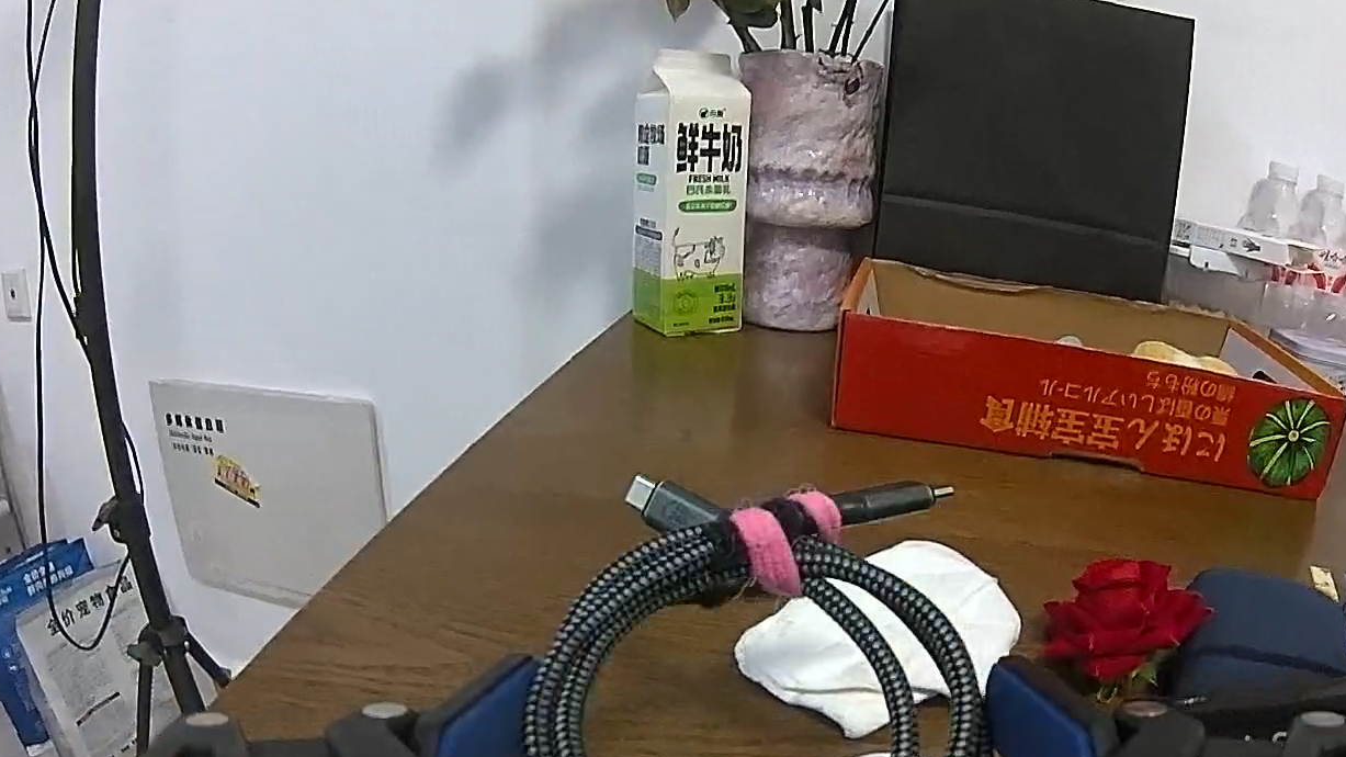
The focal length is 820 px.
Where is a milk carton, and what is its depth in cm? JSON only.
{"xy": [690, 178], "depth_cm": 61.4}
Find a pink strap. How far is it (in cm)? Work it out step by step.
Pixel: (762, 534)
Edge pixels: (751, 507), (785, 596)
Size in the image = √((785 − 751)² + (596 − 507)²) = 95 px
Real size ≈ 1.9 cm
Distance from the camera = focal length × real size ÷ size in the image = 820 × 1.9 ÷ 95 = 16.4 cm
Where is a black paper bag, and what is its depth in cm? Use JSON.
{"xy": [1037, 114], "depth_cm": 61.0}
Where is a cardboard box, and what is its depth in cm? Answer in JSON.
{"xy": [939, 357], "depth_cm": 45.4}
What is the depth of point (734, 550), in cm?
16.0
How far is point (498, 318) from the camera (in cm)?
85.3
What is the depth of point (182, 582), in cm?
107.4
